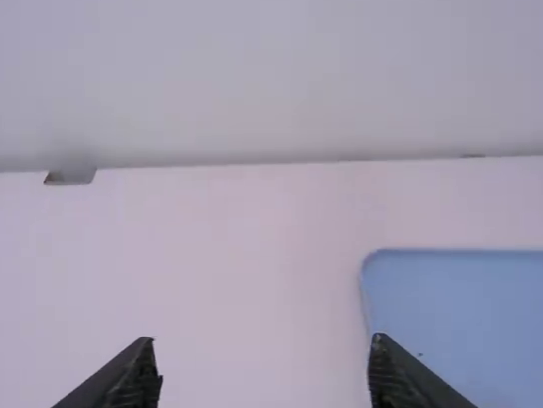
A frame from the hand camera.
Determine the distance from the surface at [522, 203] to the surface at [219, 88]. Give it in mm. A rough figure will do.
412
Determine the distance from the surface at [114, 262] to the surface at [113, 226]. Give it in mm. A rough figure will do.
57
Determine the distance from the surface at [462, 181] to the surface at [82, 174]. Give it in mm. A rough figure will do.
522
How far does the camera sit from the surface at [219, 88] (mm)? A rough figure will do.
500
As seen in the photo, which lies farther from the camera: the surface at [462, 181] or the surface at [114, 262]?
surface at [462, 181]
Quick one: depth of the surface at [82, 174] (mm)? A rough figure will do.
540
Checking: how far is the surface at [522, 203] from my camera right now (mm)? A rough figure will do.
500
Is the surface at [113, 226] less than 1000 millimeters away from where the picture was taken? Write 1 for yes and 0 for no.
1
